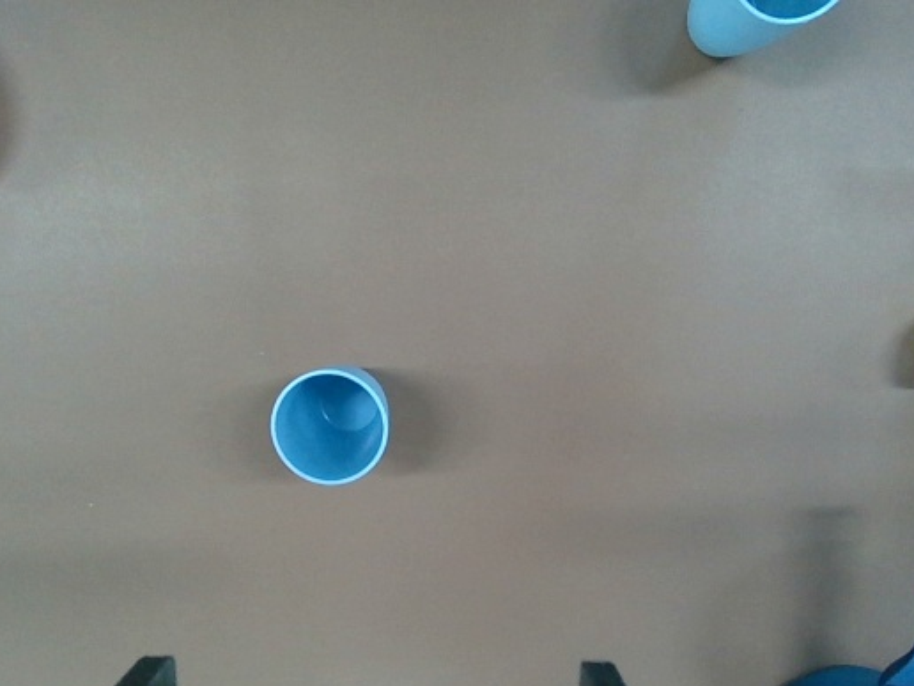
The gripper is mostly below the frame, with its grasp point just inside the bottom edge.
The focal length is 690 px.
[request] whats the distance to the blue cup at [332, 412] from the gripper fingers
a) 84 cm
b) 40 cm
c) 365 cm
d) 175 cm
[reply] b
